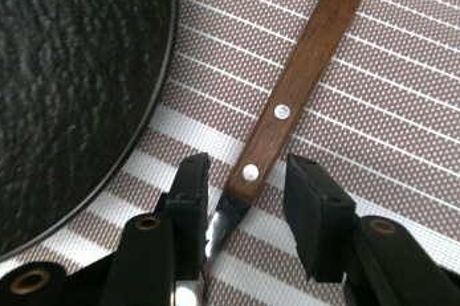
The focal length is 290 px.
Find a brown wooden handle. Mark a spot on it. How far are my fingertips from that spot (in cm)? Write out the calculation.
Where the fingertips would meet: pixel (241, 171), depth ≈ 11.2 cm
Brown wooden handle: pixel (298, 82), depth ≈ 9.8 cm
Ahead = object depth − fingertip depth = 9.8 − 11.2 = -1.4 cm
Right of the fingertips ≈ 1.9 cm
Down from the fingertips ≈ -3.1 cm
Straight-line distance = √(ahead² + right² + down²) = √((-1.4)² + 1.9² + (-3.1)²) = 3.9 cm
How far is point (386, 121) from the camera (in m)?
0.123
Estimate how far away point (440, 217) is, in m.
0.117
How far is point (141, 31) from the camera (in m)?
0.116
